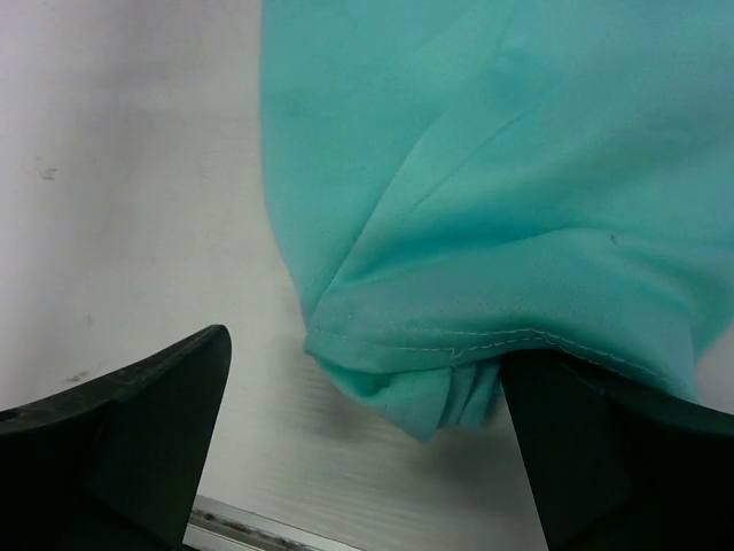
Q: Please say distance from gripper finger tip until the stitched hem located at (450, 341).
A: 1.4in
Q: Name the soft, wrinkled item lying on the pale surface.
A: It is a piece of turquoise cloth.
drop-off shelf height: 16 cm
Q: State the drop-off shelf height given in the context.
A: The drop-off shelf height is 16 cm.
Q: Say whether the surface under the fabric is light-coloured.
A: Yes, it is light-coloured.
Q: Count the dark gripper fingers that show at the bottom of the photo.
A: There are two dark gripper fingers.
